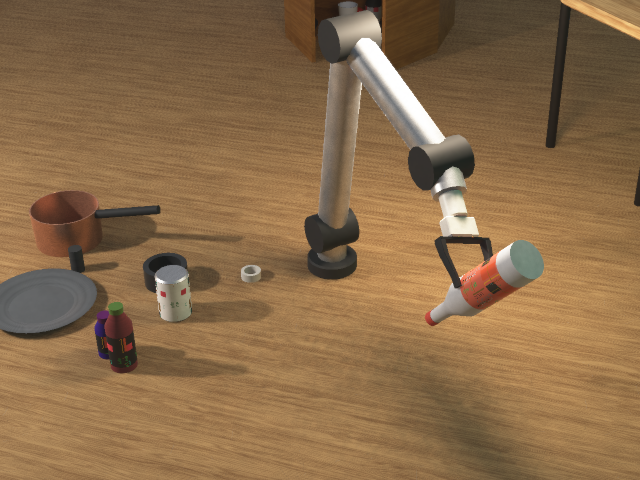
Between the pot at <72, 211> and the bottle at <120, 340>, the one closer to the camera is the bottle.
Measured in 3D, the distance from the plate at <44, 300> to the bottle at <120, 340> is 36 cm.
Of the plate at <44, 300> and the spot at <520, 15>, nearest the camera position is the plate at <44, 300>.
The pot at <72, 211> lies at a distance from the spot at <488, 45> of about 171 cm.
The spot at <577, 325> and the spot at <505, 267> are 52 cm apart.
Along the camera's viewing axis, the spot at <313, 346> is 223 cm out.
